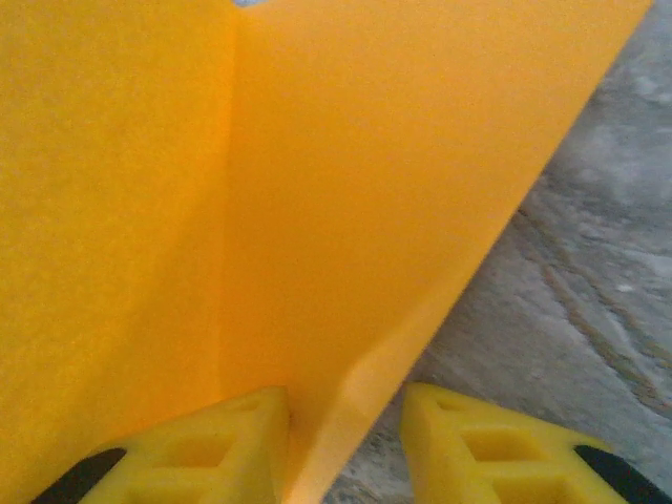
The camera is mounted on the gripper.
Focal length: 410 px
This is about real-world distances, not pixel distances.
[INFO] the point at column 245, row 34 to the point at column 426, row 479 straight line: 9.9 centimeters
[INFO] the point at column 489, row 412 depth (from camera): 7.4 centimeters
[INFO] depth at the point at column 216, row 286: 9.7 centimeters
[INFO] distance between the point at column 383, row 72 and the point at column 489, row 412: 6.8 centimeters
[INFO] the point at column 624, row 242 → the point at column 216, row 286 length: 8.4 centimeters
